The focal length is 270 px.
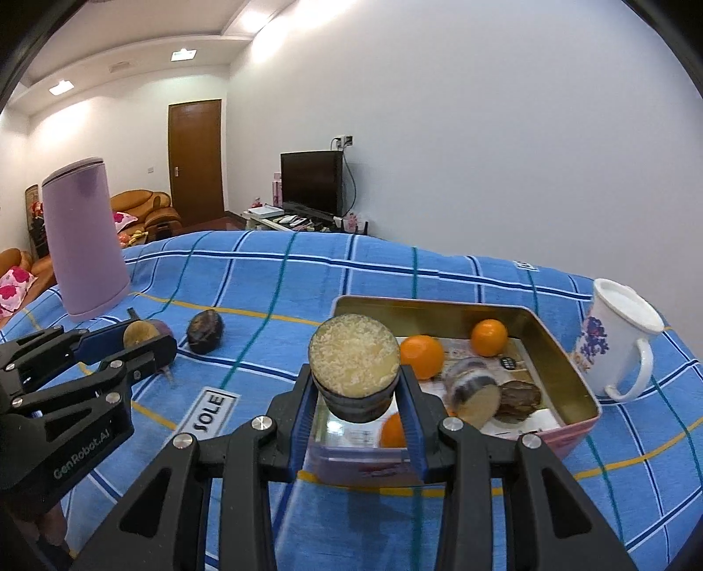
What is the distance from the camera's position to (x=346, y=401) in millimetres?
96

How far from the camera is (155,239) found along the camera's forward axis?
2.494m

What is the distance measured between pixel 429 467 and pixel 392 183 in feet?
5.239

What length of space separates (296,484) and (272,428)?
0.303ft

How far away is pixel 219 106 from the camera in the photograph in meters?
3.066

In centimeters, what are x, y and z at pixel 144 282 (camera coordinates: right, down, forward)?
(-34.2, -3.4, 34.3)

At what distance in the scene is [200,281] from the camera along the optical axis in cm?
32.1

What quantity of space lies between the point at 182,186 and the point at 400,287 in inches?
176.54

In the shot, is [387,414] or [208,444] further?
[387,414]

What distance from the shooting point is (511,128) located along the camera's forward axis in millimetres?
845

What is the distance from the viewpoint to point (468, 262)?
0.995 ft

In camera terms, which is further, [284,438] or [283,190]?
[283,190]

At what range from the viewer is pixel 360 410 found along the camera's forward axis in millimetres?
102

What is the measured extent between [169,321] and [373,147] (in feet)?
5.193

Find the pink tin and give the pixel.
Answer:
[584, 395]

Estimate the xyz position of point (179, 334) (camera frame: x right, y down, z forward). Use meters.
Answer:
(-0.193, 0.034, 0.253)

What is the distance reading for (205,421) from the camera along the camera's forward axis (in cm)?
16.5

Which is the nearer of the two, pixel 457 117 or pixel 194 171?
pixel 457 117
